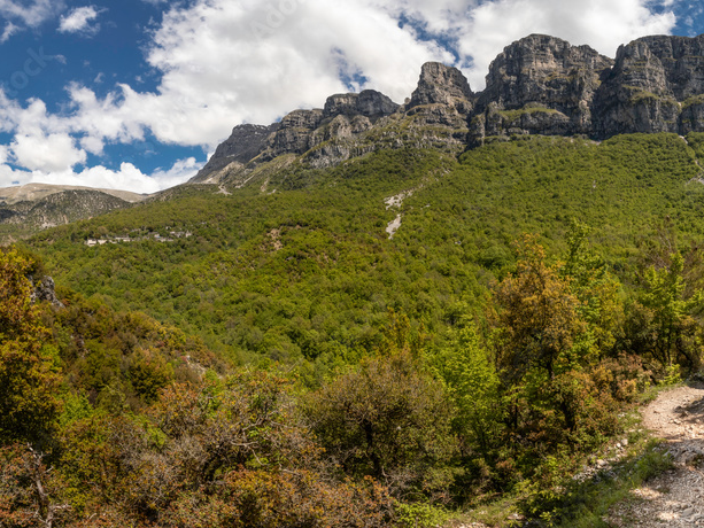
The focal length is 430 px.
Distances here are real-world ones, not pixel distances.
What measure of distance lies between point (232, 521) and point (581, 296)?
1444 centimetres

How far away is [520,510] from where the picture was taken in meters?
12.7

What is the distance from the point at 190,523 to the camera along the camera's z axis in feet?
34.4

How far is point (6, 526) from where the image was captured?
40.6 ft

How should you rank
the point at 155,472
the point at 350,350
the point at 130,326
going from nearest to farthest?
the point at 155,472 → the point at 130,326 → the point at 350,350

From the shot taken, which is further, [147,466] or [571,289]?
[571,289]

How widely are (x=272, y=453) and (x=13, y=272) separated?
9011 millimetres

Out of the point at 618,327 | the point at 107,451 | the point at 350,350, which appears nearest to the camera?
the point at 107,451

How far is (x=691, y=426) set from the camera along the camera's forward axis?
39.7ft

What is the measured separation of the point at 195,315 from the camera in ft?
239

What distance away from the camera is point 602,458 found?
40.6 ft

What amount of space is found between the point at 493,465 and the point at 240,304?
6141 centimetres

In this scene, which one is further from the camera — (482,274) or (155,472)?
(482,274)

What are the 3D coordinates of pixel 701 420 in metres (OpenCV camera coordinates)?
(11.37, 5.14, 12.24)

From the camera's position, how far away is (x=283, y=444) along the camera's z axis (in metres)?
12.5

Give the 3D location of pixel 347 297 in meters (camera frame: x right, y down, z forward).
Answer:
(0.08, 5.74, 74.89)

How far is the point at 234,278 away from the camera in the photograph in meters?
81.1

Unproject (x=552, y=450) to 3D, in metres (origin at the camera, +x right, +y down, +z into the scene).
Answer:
(6.79, 6.28, 13.56)

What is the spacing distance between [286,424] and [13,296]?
8341 mm

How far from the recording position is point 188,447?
12.0 metres

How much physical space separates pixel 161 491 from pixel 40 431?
580 cm

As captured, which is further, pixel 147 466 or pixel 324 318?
pixel 324 318

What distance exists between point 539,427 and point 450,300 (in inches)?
2196
